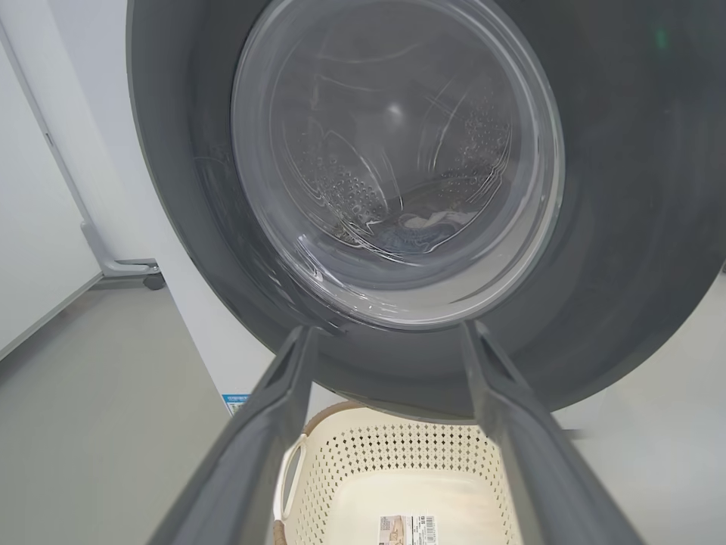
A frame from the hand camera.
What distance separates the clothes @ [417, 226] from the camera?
0.460 m
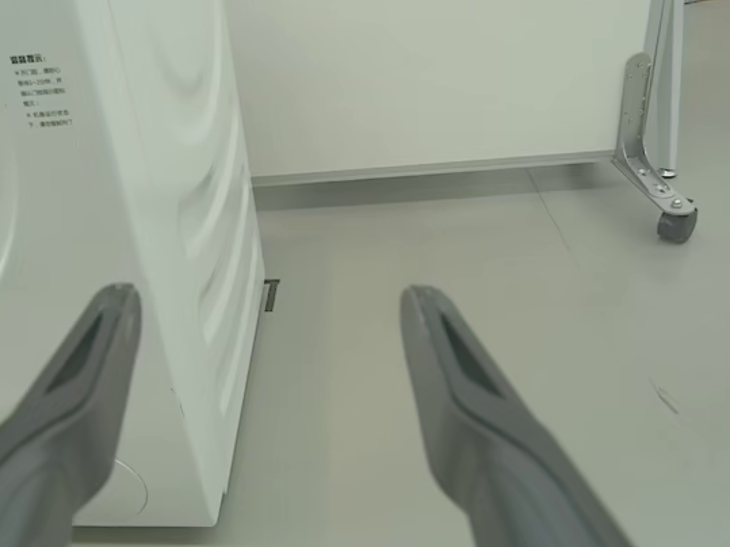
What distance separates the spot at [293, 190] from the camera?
1.268 m
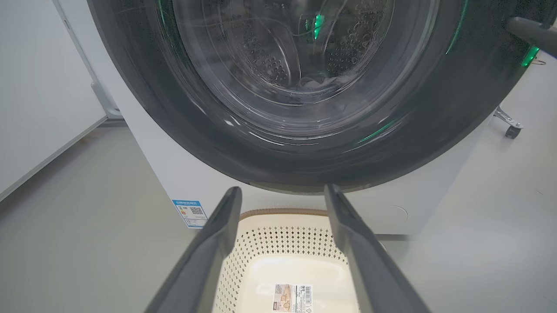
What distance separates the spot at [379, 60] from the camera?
0.294 m
